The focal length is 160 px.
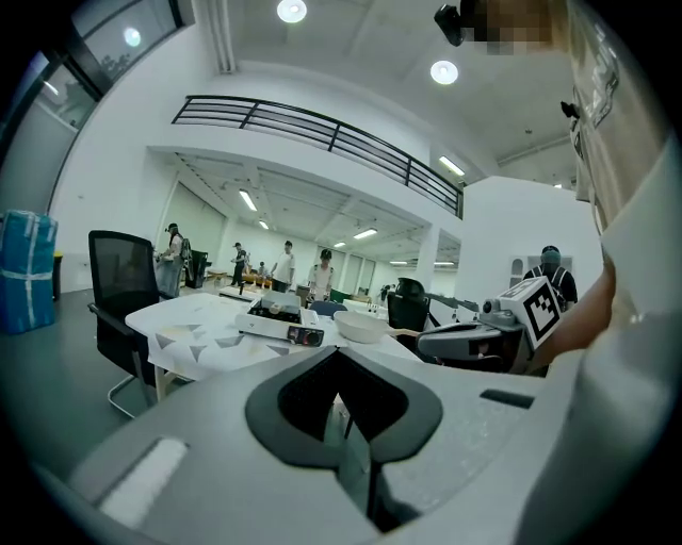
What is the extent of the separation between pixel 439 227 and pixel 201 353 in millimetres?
3420

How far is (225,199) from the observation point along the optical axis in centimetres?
430.8

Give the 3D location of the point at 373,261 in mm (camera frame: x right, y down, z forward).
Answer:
(1243, -307, 5762)

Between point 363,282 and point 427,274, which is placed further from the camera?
point 363,282

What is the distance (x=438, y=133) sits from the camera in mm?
2772

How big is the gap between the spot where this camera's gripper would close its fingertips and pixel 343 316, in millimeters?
853

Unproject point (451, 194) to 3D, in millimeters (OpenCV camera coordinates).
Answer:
(2521, -1705, 3005)

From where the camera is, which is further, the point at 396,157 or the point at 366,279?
the point at 366,279

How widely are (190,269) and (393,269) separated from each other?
235.14 inches

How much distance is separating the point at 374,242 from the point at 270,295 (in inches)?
178.94

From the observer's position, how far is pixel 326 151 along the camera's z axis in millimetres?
2048

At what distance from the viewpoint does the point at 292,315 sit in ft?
2.083

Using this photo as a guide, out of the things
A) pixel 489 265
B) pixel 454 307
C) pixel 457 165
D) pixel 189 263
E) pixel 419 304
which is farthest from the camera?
pixel 457 165

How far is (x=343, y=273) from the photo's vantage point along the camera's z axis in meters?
5.849

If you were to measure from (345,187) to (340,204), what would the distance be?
1.232 metres

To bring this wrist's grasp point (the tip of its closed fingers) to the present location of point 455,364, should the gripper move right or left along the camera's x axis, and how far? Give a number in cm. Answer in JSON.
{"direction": "right", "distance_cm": 13.5}

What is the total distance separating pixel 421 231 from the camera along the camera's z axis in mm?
3536

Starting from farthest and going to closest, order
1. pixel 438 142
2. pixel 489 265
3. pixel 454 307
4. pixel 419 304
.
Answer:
pixel 438 142 > pixel 489 265 > pixel 454 307 > pixel 419 304

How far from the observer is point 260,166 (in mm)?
2080

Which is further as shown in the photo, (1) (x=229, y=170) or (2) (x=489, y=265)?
(1) (x=229, y=170)

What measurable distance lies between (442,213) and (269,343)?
3419 mm

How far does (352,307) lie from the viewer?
194.65 inches

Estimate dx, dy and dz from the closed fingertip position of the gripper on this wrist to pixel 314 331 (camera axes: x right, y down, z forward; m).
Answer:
(-0.100, 0.182, 0.475)

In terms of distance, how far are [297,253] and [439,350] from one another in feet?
19.627

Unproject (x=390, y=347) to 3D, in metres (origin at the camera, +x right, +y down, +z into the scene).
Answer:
(0.259, 0.395, 0.748)

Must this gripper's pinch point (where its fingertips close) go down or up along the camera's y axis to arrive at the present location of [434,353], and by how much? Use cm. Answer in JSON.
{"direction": "down", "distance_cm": 4.7}

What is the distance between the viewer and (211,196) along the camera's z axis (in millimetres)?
3749
